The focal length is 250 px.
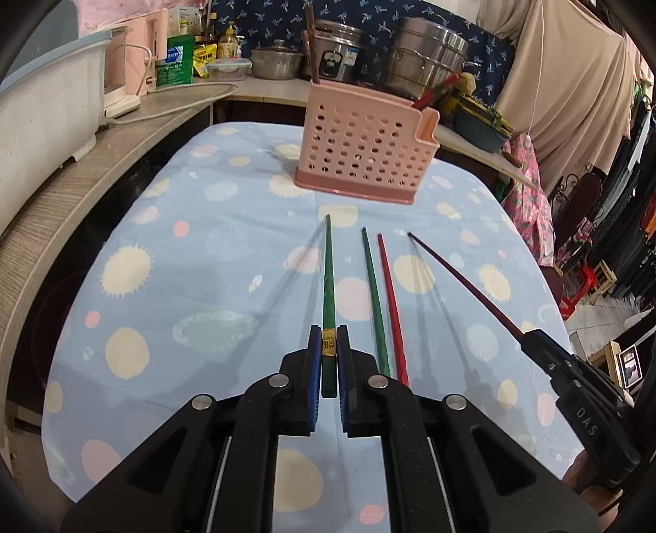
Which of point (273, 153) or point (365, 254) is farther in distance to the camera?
point (273, 153)

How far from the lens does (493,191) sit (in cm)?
85.7

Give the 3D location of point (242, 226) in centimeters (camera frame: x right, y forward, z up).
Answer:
(-9.7, 27.1, 4.4)

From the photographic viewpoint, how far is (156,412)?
0.134 meters

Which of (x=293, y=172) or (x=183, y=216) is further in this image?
(x=293, y=172)

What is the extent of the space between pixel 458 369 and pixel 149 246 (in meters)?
0.347

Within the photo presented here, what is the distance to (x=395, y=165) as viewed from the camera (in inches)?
12.66

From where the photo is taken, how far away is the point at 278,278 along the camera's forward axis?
239 millimetres

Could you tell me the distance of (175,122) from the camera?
313mm

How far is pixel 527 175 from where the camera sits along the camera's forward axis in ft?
2.571

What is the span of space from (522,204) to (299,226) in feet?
3.262

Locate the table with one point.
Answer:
(205, 263)

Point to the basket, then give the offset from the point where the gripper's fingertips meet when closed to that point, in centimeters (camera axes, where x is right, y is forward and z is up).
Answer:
(361, 160), offset (4.3, 18.0, 17.4)

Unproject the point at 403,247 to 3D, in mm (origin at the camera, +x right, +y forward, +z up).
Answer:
(92, 303, 23)

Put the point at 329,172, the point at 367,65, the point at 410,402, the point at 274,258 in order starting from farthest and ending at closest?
the point at 367,65 → the point at 329,172 → the point at 274,258 → the point at 410,402

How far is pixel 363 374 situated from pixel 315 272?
6.81 inches

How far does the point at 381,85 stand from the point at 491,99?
594 millimetres

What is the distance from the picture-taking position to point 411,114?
0.840 ft

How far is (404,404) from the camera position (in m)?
0.062
